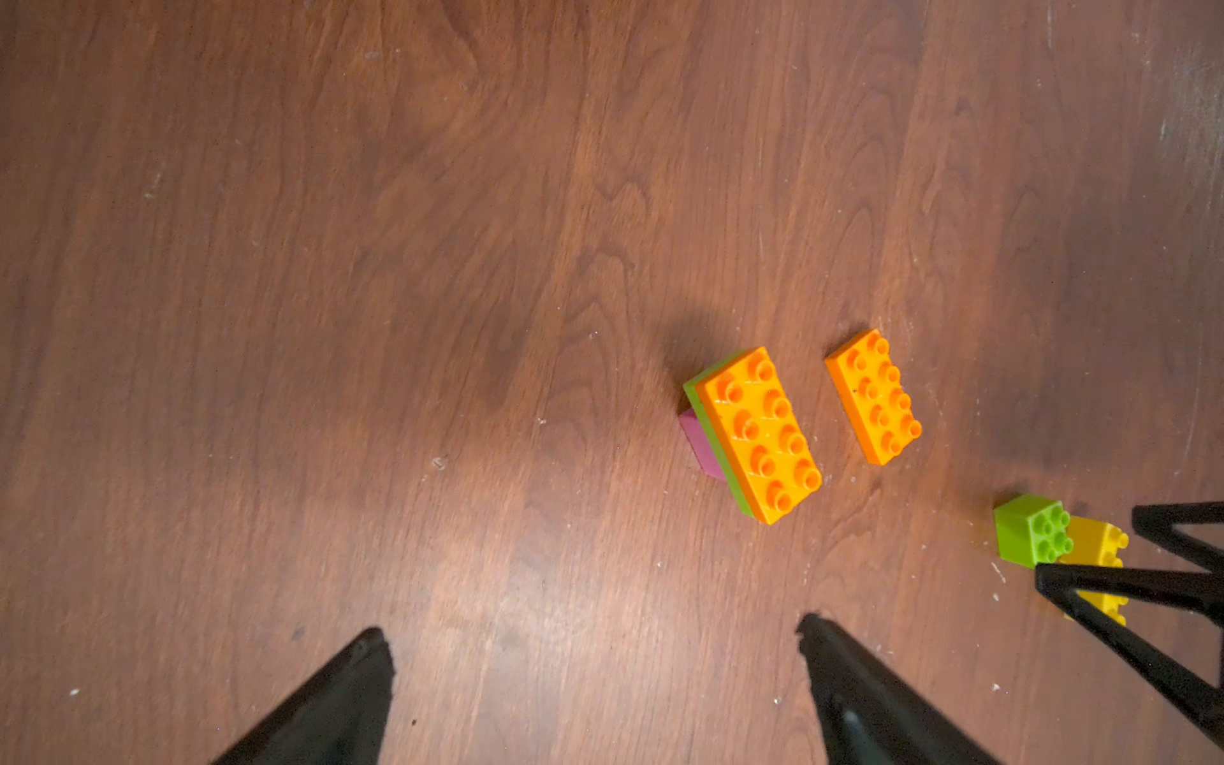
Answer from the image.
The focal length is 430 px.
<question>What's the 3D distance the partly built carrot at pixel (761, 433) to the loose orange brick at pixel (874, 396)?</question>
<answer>94 millimeters.</answer>
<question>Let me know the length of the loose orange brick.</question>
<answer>64 millimeters.</answer>
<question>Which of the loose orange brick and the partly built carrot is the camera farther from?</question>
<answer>The loose orange brick.</answer>
